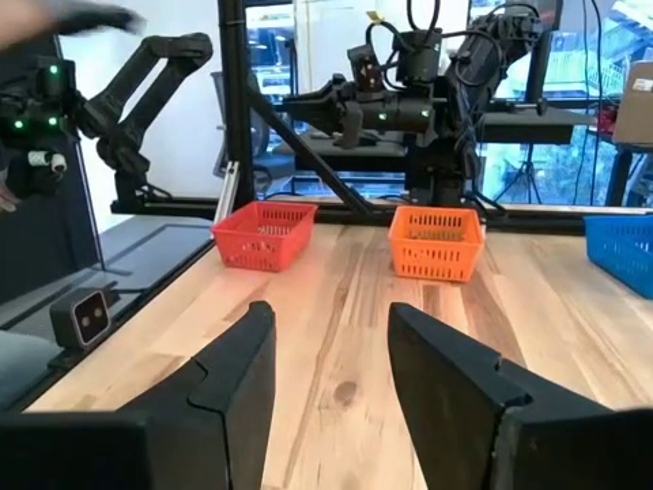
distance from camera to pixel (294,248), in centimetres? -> 62.0 centimetres.
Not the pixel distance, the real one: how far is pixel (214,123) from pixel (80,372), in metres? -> 3.226 metres.
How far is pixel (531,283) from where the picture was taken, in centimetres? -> 56.0 centimetres.
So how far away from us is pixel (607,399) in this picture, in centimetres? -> 36.4 centimetres.
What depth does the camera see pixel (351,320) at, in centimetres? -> 47.5 centimetres.
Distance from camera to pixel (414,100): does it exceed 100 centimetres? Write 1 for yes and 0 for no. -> 0
